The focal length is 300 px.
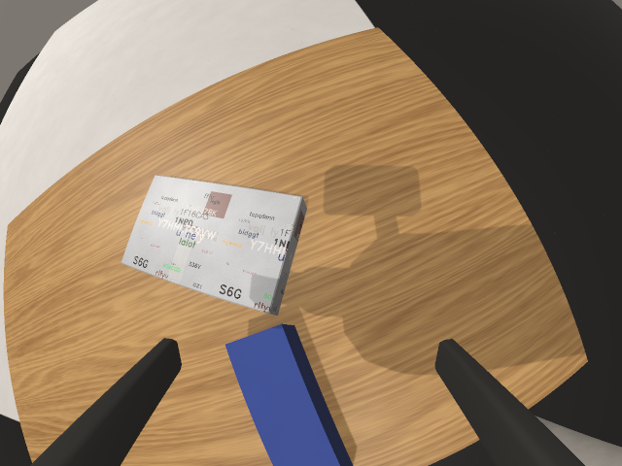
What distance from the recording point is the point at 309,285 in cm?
20.4

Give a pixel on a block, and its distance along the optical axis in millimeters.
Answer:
(286, 399), 147 millimeters

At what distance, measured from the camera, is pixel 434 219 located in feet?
0.674

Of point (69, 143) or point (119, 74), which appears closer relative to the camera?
point (69, 143)

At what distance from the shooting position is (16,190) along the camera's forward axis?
12.45 inches

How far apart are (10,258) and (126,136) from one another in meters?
0.263

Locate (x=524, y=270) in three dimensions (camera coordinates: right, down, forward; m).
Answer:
(0.159, 0.028, 0.182)

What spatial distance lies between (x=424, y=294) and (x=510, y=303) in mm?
68

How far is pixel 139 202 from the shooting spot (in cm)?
25.2

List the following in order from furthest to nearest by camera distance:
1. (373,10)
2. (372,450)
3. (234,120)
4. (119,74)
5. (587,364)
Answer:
(373,10), (587,364), (119,74), (234,120), (372,450)

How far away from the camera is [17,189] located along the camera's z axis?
0.315 m

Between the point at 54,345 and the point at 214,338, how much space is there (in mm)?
205

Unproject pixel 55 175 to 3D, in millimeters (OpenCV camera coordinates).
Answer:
(-349, -79, 299)

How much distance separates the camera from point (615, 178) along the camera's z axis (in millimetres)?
945

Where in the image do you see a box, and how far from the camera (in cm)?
(218, 240), 20.1 cm

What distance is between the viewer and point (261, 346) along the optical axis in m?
0.158

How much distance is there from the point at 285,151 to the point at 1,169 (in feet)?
2.011

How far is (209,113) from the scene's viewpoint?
274 millimetres
